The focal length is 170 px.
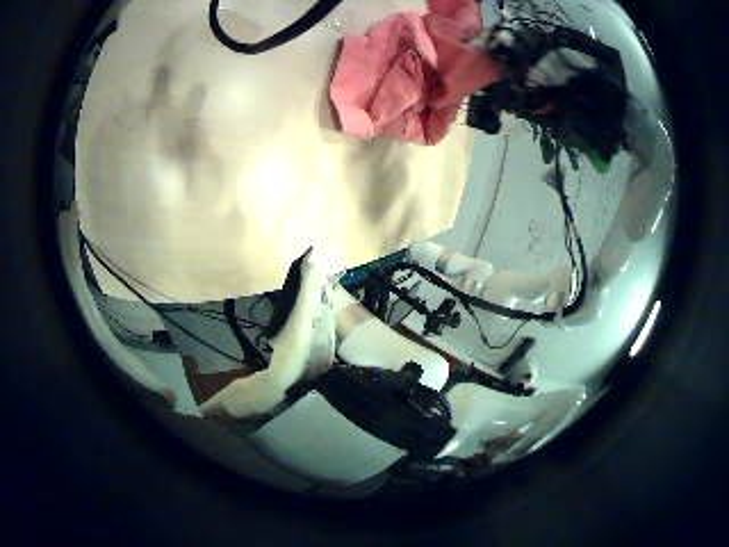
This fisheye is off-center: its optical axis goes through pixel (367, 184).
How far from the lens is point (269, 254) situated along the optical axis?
21.7cm

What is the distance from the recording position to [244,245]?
0.188m

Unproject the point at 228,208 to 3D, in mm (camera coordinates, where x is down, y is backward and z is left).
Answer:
(28, -167, 163)

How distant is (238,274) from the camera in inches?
7.30

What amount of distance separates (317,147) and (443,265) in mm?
567

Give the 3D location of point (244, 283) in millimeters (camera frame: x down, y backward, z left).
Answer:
(144, -194, 178)

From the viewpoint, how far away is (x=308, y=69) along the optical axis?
0.627 feet

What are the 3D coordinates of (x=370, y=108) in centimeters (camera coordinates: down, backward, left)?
(-11.5, -24.7, -0.4)

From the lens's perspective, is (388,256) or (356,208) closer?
(356,208)

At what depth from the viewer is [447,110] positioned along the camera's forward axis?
310mm

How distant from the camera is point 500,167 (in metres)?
1.075

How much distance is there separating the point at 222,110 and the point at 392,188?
0.339m

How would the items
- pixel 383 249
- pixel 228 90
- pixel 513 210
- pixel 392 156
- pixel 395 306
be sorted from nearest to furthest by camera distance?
pixel 228 90 < pixel 392 156 < pixel 383 249 < pixel 513 210 < pixel 395 306

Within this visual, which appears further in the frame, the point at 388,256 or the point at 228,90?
the point at 388,256

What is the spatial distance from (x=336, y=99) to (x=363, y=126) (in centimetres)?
5.2

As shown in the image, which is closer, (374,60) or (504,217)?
(374,60)

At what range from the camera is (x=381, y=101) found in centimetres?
24.3

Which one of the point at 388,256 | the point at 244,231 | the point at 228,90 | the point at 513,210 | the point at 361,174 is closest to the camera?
the point at 228,90

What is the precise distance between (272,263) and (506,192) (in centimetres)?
141.4

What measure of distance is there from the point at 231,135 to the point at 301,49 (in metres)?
0.138

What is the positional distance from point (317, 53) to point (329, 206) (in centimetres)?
22.7

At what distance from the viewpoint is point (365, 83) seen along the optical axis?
0.789 ft

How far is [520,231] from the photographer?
0.949m
